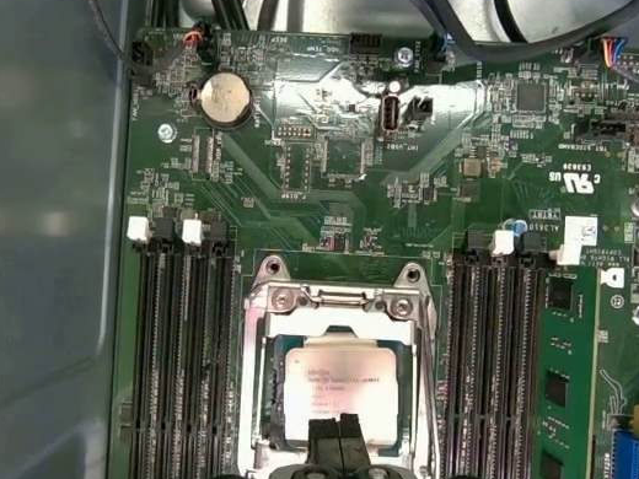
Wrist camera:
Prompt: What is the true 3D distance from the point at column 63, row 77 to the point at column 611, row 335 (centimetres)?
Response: around 22.0 centimetres

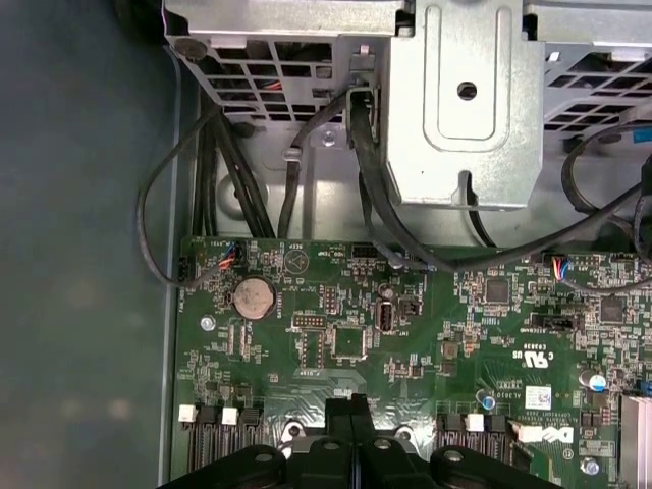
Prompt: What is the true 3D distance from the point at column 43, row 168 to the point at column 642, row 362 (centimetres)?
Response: around 26.6 centimetres

